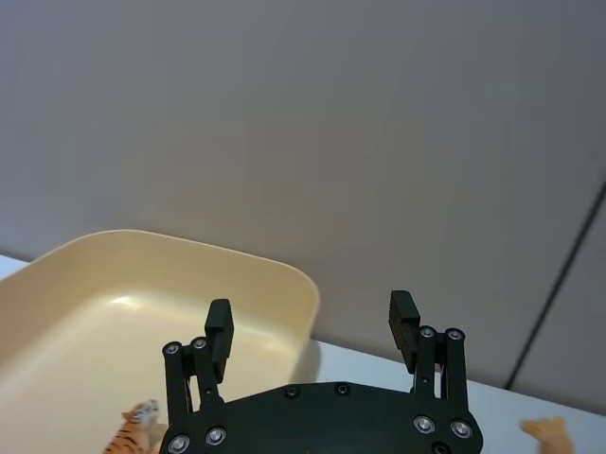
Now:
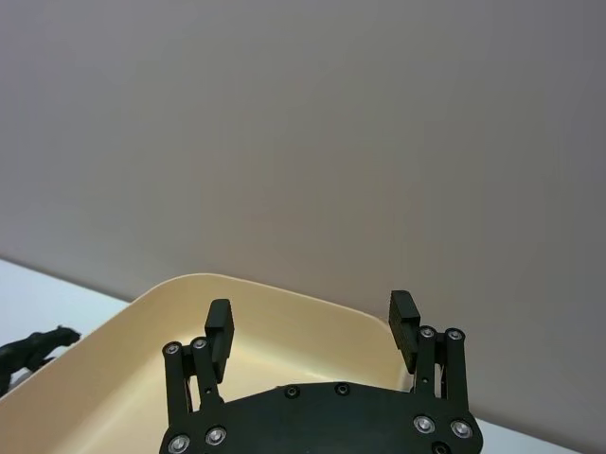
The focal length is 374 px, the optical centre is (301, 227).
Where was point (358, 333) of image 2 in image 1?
[281, 284]
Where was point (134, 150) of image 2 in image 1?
[51, 96]
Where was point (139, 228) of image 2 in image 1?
[57, 183]
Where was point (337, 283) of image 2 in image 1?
[262, 235]
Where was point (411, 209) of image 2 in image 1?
[329, 158]
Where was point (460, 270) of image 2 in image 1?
[373, 217]
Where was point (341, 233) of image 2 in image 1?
[265, 183]
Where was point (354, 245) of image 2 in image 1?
[277, 195]
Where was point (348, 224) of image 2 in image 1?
[272, 174]
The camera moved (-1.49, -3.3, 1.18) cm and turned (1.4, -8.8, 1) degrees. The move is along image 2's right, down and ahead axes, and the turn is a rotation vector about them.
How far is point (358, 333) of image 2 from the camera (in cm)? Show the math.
Same point in image 1: (281, 284)
Lens distortion: small
Corrected for the turn = (281, 284) rotated by (-1.4, 8.8, -1) degrees = (340, 293)
Disparity in y = 293 − 333 = -40 px
Pixels from centre = 293 − 227 = 66 px
Depth = (focal length × move down − pixels from centre × move ahead) ÷ disparity = (374 × (-3.3) − 66 × 1.18) ÷ (-40) = (-1234.2 − 77.88) ÷ (-40) = -1312.08 ÷ (-40) = 32.8 cm
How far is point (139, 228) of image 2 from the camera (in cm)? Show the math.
Same point in image 1: (57, 183)
Lens distortion: small
Corrected for the turn = (57, 183) rotated by (-1.4, 8.8, -1) degrees = (132, 199)
Disparity in y = 199 − 228 = -29 px
Pixels from centre = 199 − 227 = -28 px
Depth = (focal length × move down − pixels from centre × move ahead) ÷ disparity = (374 × (-3.3) − (-28) × 1.18) ÷ (-29) = (-1234.2 − (-33.04)) ÷ (-29) = -1201.16 ÷ (-29) = 41.4 cm
